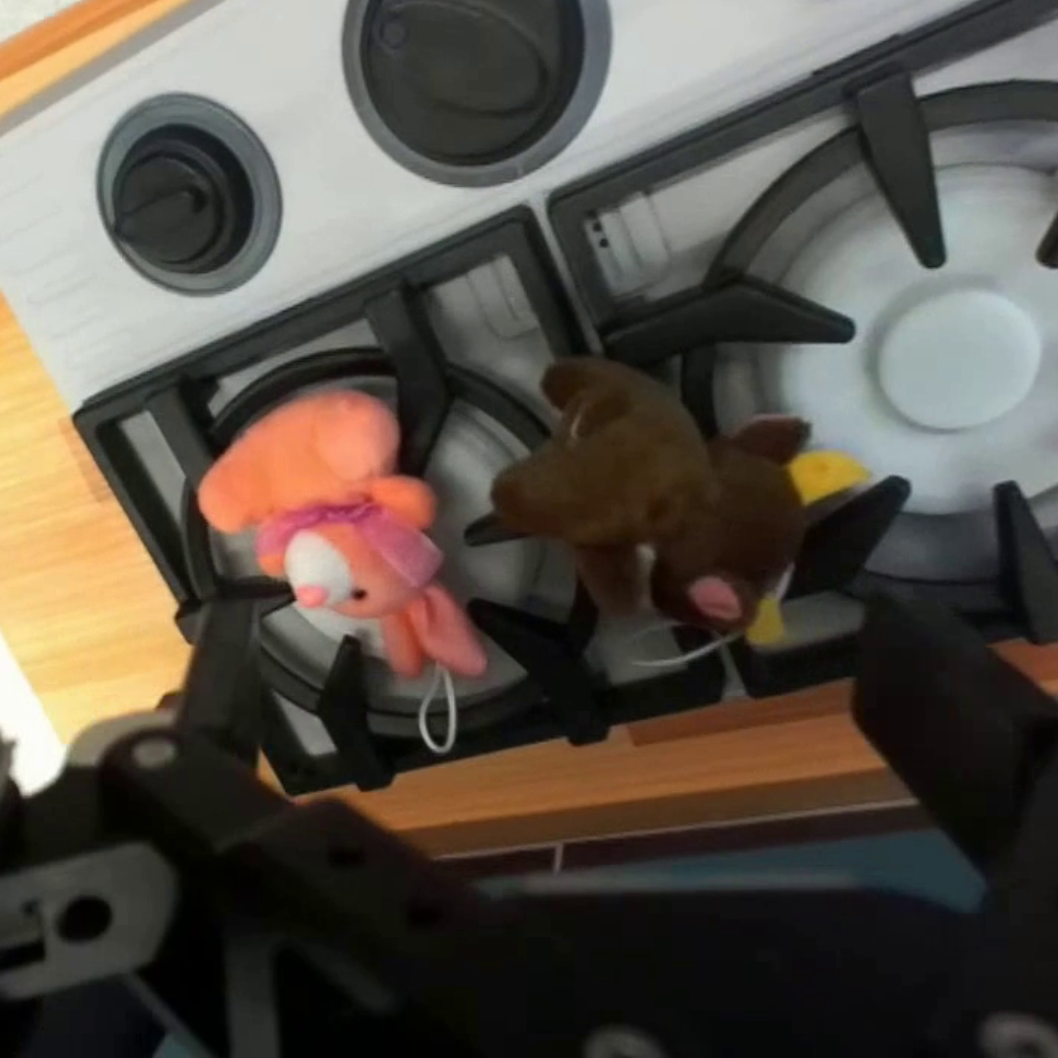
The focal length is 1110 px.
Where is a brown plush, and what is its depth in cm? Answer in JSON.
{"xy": [646, 486], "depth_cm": 22.7}
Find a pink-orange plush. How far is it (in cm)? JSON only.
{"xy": [352, 532], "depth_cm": 26.7}
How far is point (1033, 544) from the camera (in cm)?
24.1
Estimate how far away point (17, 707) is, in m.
1.191
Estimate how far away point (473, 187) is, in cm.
25.7
